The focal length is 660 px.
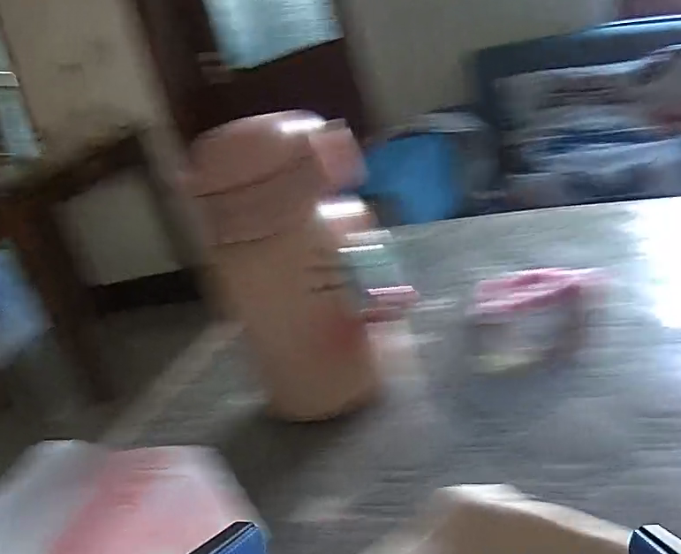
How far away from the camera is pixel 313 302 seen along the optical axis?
31.1cm

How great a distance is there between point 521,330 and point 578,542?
165mm

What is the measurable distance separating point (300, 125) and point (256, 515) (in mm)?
177

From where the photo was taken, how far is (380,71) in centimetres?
201.5

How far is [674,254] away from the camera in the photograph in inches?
14.39

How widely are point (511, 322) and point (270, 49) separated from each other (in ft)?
7.743

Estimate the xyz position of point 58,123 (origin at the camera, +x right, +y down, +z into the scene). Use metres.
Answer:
(-1.241, -0.695, 2.641)

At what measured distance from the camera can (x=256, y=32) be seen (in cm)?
248.5

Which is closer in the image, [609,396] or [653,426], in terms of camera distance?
[653,426]

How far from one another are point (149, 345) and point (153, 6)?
4.343 feet

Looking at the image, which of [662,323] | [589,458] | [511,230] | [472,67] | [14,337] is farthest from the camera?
[14,337]

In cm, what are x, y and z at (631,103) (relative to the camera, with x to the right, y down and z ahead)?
(70.4, -45.5, 149.3)

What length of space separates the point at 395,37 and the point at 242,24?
0.823 meters

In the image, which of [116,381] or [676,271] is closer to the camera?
[676,271]

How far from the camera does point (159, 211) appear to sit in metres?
2.629

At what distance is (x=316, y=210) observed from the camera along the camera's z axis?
12.24 inches

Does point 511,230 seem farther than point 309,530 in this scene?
Yes

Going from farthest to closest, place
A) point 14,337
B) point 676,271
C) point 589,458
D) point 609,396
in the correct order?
point 14,337
point 676,271
point 609,396
point 589,458

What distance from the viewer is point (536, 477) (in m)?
0.236

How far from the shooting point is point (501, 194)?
1518 mm

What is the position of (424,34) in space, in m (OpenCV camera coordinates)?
(0.232, -0.746, 1.908)

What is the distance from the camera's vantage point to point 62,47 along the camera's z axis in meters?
2.495

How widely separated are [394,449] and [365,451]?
14mm
